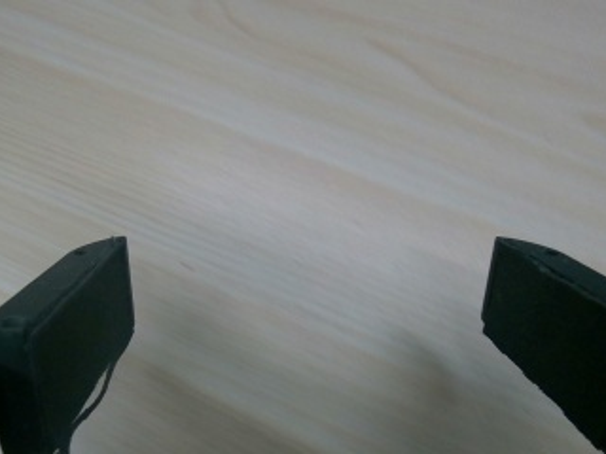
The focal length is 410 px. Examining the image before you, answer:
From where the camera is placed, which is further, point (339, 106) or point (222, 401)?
point (339, 106)

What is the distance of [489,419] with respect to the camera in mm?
111

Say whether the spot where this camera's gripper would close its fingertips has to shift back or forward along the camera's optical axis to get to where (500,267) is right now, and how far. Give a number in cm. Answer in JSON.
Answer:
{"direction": "back", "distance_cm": 2.2}

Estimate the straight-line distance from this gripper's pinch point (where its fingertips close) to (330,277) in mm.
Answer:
17

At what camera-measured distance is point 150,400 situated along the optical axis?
0.103 metres

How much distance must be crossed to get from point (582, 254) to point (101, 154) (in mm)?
165

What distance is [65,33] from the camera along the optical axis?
0.539ft

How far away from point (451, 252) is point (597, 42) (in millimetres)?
142

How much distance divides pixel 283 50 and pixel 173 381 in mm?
136

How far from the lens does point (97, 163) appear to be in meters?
0.135

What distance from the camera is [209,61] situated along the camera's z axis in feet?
0.541

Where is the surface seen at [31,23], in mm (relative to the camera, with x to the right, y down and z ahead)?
(-115, -86, 164)

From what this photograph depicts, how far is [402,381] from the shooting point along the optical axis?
11.3 cm

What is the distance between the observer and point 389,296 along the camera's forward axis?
0.125 meters

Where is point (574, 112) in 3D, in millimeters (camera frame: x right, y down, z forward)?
(109, -46, 174)

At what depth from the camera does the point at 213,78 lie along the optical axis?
16.1cm

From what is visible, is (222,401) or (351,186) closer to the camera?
(222,401)

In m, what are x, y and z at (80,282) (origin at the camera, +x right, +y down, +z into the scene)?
(-0.038, 0.010, 0.067)

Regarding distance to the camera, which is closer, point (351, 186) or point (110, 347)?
point (110, 347)

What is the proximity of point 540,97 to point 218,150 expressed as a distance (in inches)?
5.27

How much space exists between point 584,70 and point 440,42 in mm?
62

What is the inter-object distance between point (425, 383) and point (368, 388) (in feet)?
0.052

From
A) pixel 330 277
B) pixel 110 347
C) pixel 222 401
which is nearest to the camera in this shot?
pixel 110 347

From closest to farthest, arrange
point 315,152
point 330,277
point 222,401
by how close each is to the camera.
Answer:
point 222,401
point 330,277
point 315,152

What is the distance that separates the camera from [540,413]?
114 mm

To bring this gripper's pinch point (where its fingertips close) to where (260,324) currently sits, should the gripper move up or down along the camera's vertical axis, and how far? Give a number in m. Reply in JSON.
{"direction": "down", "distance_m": 0.019}

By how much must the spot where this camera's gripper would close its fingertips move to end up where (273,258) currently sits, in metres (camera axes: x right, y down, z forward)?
(-0.009, 0.001, 0.014)
